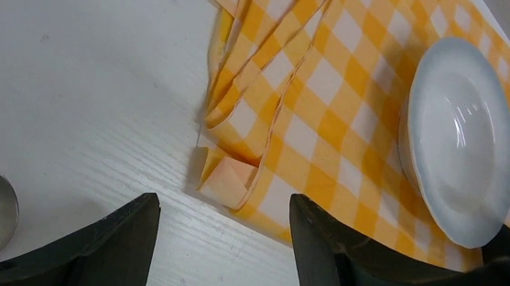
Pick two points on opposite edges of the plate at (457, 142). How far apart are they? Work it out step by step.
True size: about 17.6 cm
Edges: (442, 39), (471, 248)
Size in pixels = sqrt((471 - 442)^2 + (248 - 39)^2) = 211 px
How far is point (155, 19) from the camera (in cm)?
20.3
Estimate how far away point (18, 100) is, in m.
0.164
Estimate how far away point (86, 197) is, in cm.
17.5
